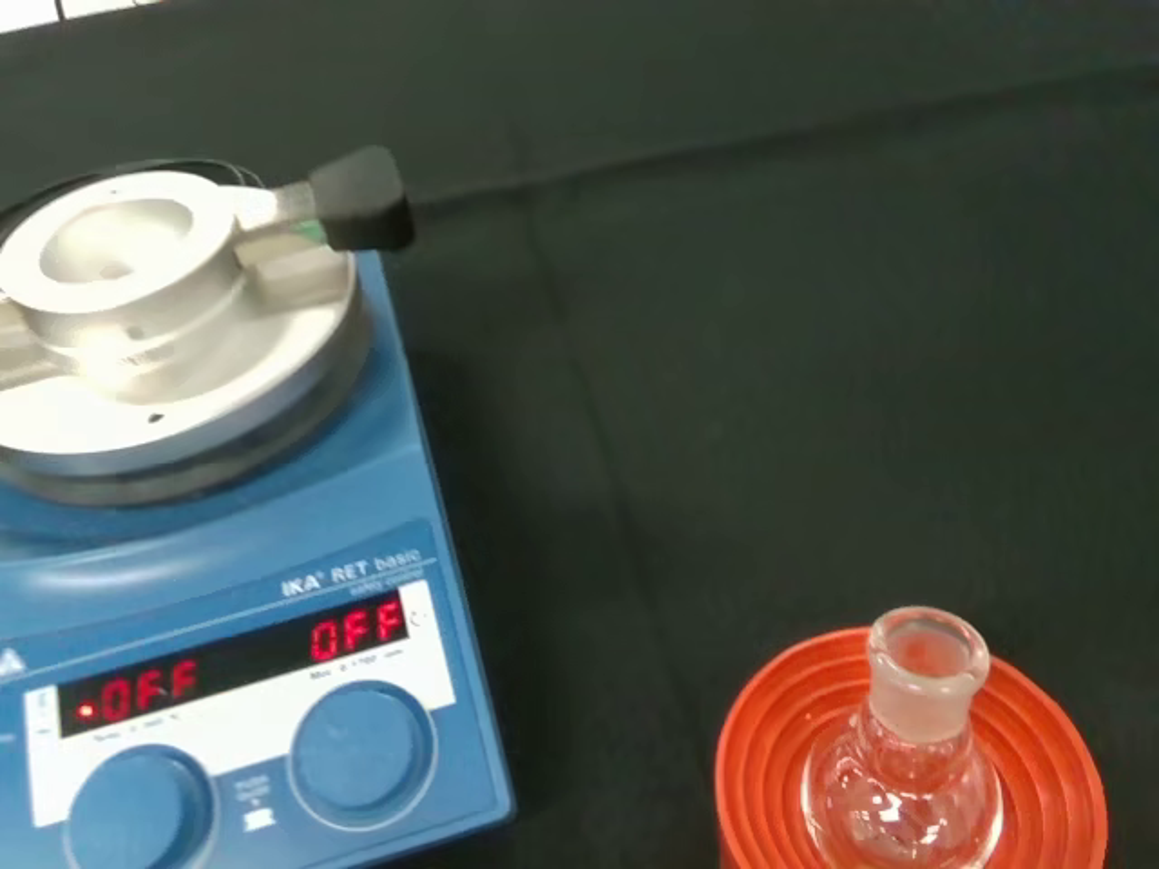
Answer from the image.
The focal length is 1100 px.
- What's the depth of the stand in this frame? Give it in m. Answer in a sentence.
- The stand appears at a camera distance of 0.288 meters.
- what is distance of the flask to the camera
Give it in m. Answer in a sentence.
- The flask sits 0.264 meters from the camera.
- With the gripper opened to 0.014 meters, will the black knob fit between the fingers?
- no
